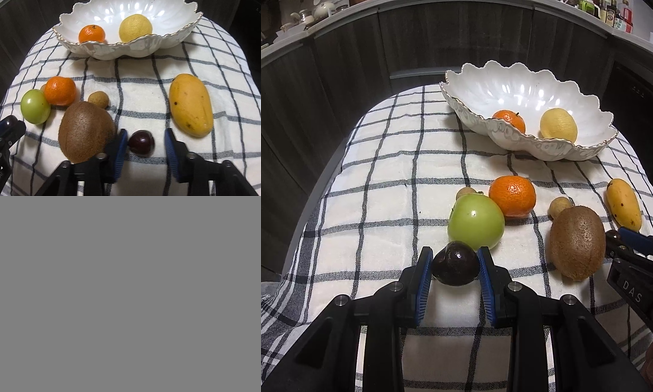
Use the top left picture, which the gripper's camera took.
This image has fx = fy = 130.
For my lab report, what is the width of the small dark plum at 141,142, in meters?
0.025 m
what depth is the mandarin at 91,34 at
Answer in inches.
6.7 in
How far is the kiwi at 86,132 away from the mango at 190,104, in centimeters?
10.2 cm
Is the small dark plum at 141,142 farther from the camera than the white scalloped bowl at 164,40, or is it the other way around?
the white scalloped bowl
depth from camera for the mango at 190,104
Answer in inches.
4.8 in
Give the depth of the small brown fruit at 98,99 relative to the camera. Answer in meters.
0.136 m
